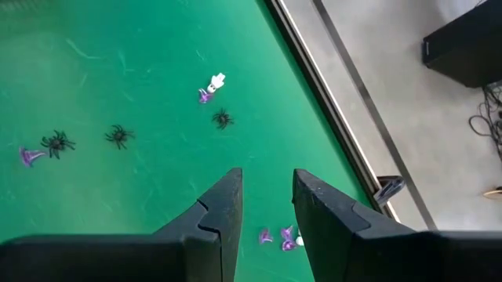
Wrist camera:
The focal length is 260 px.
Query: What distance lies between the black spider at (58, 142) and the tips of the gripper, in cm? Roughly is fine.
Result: 31 cm.
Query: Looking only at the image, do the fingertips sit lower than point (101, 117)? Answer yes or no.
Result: Yes.
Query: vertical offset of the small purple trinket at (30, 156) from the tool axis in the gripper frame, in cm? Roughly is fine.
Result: Down by 6 cm.
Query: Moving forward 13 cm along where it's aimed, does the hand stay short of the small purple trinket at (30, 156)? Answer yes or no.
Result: Yes.
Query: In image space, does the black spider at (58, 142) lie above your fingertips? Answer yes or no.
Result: Yes.
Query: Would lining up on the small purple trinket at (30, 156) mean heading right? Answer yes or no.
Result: No.
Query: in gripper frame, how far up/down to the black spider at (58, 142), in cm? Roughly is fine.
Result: Down by 5 cm.
